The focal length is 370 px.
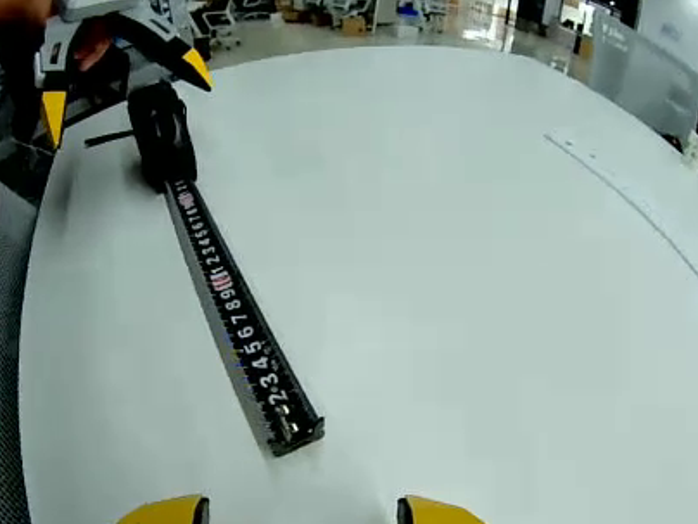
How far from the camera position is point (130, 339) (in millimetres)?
181

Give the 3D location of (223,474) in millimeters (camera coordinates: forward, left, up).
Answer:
(136, 55, -94)

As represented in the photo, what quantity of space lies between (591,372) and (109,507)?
0.274 metres

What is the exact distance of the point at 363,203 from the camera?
0.268 metres

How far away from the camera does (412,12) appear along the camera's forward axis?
3814 mm

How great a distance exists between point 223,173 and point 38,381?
8.56 inches

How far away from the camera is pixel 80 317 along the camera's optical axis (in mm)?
190

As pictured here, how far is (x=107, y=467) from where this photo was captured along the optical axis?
129 millimetres

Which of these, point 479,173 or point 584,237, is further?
point 479,173

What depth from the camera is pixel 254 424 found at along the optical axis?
0.504 feet

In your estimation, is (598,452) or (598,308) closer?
(598,452)

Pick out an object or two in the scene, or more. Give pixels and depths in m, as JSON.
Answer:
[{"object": "blade", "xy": [235, 332], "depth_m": 0.179}]

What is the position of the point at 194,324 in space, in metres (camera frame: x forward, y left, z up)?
(0.190, 0.087, -0.034)

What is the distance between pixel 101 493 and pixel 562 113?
680 millimetres

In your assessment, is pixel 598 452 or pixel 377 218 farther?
pixel 377 218

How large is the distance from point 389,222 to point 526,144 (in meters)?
0.235

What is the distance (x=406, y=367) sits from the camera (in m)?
0.179

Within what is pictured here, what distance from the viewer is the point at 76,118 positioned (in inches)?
31.73
